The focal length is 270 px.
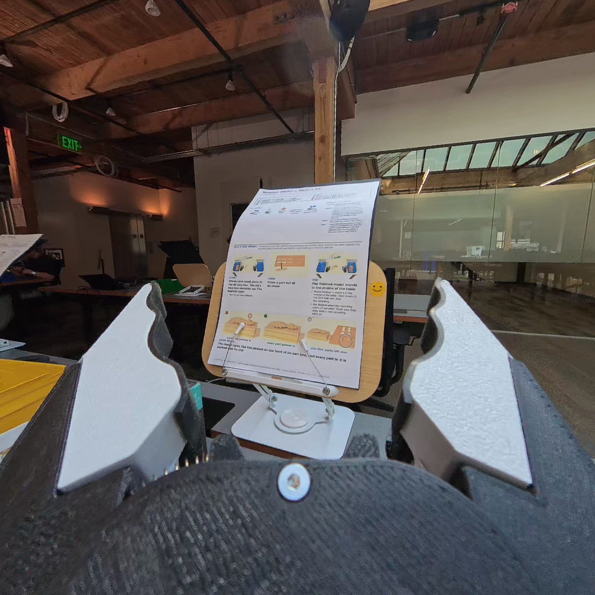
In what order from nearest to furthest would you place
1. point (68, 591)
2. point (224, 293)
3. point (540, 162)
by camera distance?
1. point (68, 591)
2. point (224, 293)
3. point (540, 162)

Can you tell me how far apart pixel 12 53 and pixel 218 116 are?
238.6 cm

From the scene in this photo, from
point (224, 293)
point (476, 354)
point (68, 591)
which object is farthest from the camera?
point (224, 293)

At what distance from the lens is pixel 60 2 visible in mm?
2546

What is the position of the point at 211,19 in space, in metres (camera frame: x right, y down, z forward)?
(-0.893, -2.875, 2.768)

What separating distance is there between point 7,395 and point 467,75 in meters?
4.70

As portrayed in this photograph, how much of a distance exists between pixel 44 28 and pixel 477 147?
5.02 metres

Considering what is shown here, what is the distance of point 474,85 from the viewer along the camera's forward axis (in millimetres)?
3206

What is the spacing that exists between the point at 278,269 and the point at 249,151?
16.937ft

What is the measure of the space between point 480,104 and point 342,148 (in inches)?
66.24

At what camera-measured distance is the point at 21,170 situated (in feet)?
13.50

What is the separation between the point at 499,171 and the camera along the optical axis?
3414mm

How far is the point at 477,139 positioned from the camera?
10.805ft

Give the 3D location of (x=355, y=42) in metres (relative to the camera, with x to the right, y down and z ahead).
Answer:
(0.663, -2.953, 3.099)

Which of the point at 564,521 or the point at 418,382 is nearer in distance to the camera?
the point at 564,521

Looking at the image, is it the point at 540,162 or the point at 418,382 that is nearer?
the point at 418,382

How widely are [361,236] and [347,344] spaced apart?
0.601 ft

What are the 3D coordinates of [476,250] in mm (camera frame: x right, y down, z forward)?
(2350, -615, 3559)

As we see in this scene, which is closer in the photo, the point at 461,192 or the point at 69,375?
the point at 69,375

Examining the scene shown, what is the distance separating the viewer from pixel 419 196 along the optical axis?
3701 millimetres

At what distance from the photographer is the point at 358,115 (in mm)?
3668

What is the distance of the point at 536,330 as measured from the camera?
3.53 meters

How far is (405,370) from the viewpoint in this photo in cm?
247.6
